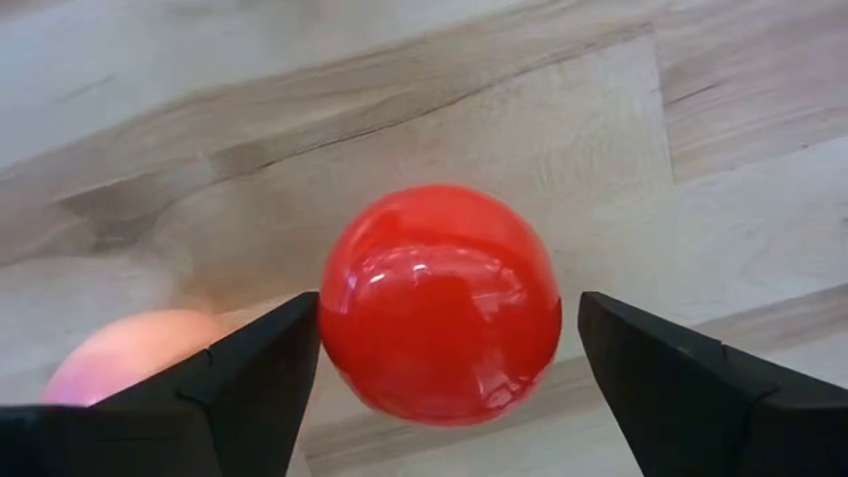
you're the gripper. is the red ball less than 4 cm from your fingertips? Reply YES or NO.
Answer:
YES
